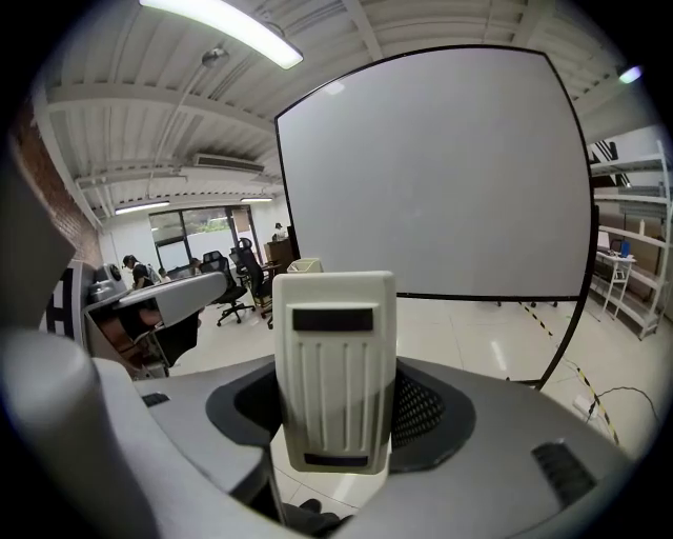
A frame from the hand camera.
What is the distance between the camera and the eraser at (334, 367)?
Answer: Estimated at 71 mm.
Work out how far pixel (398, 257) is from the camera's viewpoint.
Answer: Looks like 513 mm.
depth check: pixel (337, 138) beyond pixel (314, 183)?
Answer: No
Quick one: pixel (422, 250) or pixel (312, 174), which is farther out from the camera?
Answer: Farther: pixel (312, 174)
